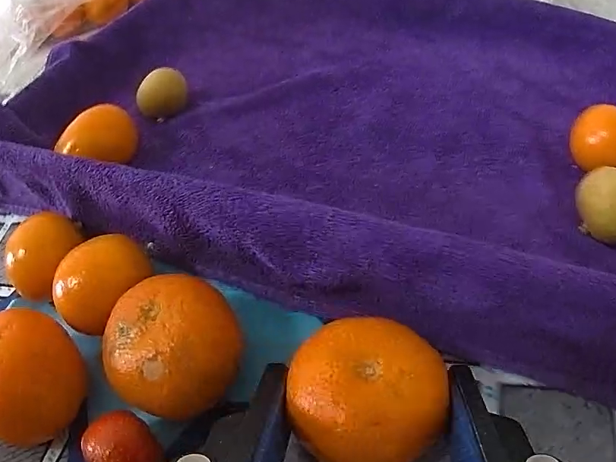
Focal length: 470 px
<question>In the camera view, does sliding the green fruit near (x=614, y=205) toward the small orange near (x=368, y=404) mean moving it left or right?</question>
<answer>Left.</answer>
<question>Which edge should a side-to-side scan start from, right or left, if the small orange near (x=368, y=404) is meant to come ahead of the green fruit near (x=614, y=205)?</question>
<answer>Left.</answer>
